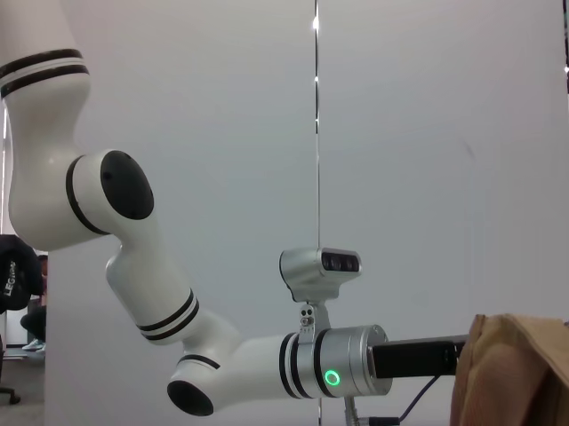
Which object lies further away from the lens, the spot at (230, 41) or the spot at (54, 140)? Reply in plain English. The spot at (230, 41) is more distant.
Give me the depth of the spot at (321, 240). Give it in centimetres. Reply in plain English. 82.9 centimeters or so.
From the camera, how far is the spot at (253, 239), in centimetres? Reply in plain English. The spot at (253, 239) sits about 82.2 centimeters away.
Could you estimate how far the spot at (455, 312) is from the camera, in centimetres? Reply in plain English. Somewhere near 83.2 centimeters.
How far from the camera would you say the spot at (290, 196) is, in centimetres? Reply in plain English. Approximately 83.1 centimeters.
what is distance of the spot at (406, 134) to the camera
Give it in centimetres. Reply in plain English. About 85.2 centimeters.
